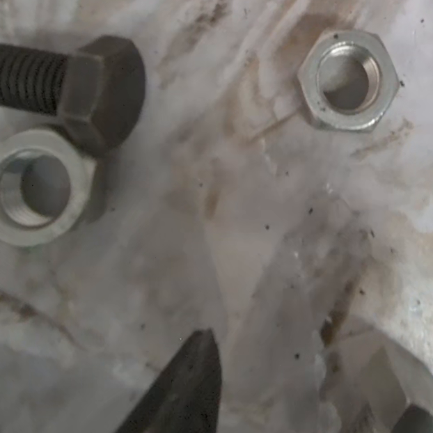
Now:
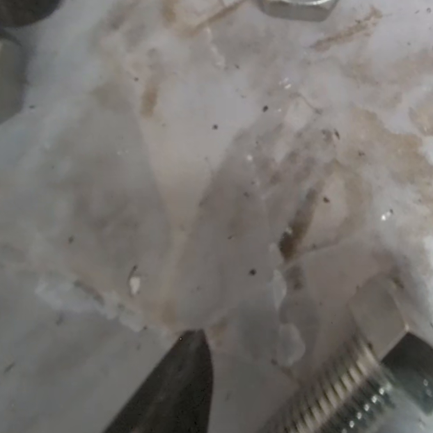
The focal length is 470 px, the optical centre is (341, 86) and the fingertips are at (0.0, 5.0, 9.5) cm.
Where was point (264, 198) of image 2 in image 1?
[308, 290]
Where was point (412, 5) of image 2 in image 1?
out of view
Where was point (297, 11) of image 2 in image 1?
[341, 130]
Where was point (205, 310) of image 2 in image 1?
[255, 390]
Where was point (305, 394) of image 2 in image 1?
out of view
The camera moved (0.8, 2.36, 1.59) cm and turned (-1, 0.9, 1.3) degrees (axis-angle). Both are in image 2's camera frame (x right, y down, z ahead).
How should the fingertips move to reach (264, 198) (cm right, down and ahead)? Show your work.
Match in image 1: (308, 290)
Lens distortion: small, but non-square pixels can throw off triangulation
Estimated depth ≈ 10.5 cm
Right of the camera ≈ -1.7 cm
Down from the camera ≈ 2.3 cm
From the fingertips = (right, down, depth) - fingertips = (-1.7, 2.3, 10.5) - (0.0, 5.0, 9.5) = (-1.7, -2.7, 1.0) cm
Between the fingers? no
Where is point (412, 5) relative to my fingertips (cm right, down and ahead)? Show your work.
Match in image 1: out of view, so can't triangulate
Estimated depth ≈ 11.4 cm
Right of the camera ≈ 1.7 cm
Down from the camera ≈ -1.8 cm
From the fingertips = (right, down, depth) - fingertips = (1.7, -1.8, 11.4) - (0.0, 5.0, 9.5) = (1.7, -6.8, 1.9) cm
Between the fingers? no
